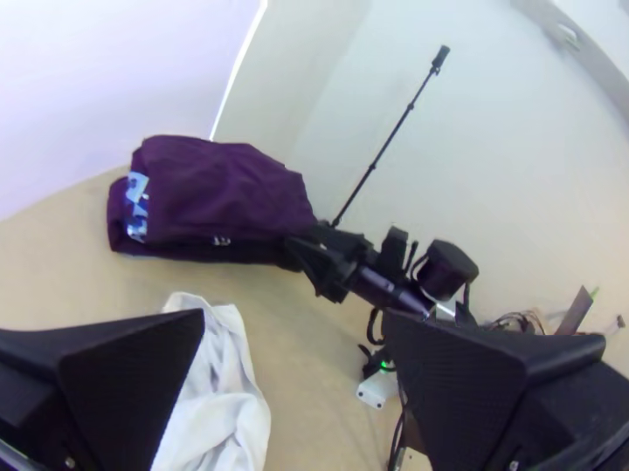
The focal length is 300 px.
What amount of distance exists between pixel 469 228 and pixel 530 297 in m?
0.640

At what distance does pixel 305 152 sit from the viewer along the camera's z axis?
6.475 feet

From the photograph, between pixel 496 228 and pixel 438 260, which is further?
pixel 496 228

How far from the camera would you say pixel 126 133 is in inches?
25.19

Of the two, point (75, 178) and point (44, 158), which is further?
point (75, 178)

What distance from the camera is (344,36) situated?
1.414 m

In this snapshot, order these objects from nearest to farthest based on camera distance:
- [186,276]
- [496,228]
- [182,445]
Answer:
[182,445], [186,276], [496,228]

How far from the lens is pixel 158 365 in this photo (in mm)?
68

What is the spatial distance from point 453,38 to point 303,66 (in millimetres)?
872

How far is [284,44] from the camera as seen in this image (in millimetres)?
1032

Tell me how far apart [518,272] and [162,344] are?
1967mm

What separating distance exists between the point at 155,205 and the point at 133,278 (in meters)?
0.123

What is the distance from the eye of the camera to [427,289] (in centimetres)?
34.7

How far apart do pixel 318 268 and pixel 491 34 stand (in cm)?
170.4

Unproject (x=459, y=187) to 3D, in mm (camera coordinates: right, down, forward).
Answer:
(832, -278, 1575)

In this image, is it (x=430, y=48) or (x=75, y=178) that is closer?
(x=75, y=178)

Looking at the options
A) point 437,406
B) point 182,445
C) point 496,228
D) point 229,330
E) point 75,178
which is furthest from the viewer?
point 496,228

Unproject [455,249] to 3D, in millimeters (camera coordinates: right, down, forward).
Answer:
(181, 17, 357)

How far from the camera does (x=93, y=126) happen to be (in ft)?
1.710

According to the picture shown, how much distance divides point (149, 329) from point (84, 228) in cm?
48.5

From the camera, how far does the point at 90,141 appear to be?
1.774ft

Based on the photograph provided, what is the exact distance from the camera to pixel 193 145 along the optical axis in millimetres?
460

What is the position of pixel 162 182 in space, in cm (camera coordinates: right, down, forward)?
(-21.2, -7.6, 38.1)
